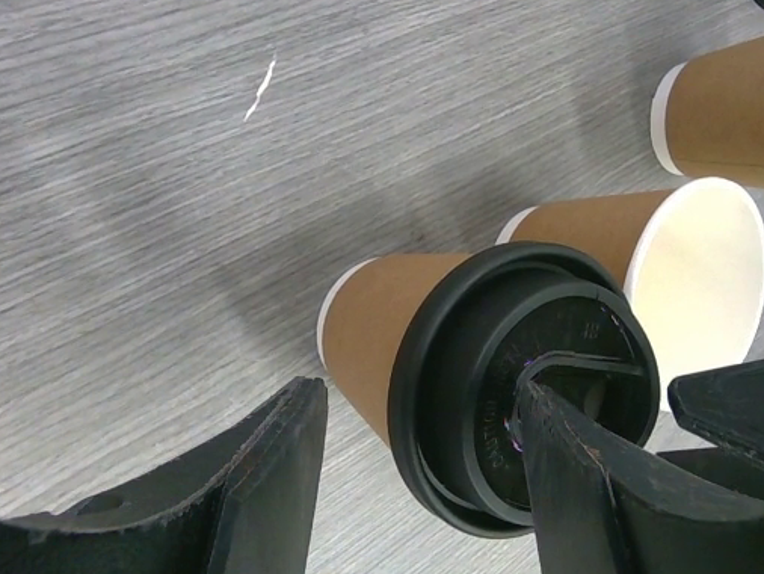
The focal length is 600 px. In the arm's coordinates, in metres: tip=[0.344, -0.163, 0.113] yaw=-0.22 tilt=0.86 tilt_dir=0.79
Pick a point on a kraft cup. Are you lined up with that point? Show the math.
Kraft cup: at (686, 248)
Spot straight below the gripper: (415, 388)
Gap right in the picture ~ 0.115 m
Gap up in the picture ~ 0.032 m
Picture right, in the arm's axes = (cos(yaw), sin(yaw)) = (cos(-0.22), sin(-0.22)) = (0.976, -0.218)
Picture up, in the arm's axes = (-sin(yaw), cos(yaw)) = (0.218, 0.976)
Move = gap right * picture right + gap up * picture up = 0.115 * (0.976, -0.218) + 0.032 * (0.218, 0.976) = (0.119, 0.006) m
Goal = tip + move = (0.344, -0.163) + (0.119, 0.006) = (0.463, -0.157) m
Distance to move = sqrt(0.119**2 + 0.006**2) = 0.119 m
Lined up (within 0.02 m)? 0.119 >= 0.02, so no
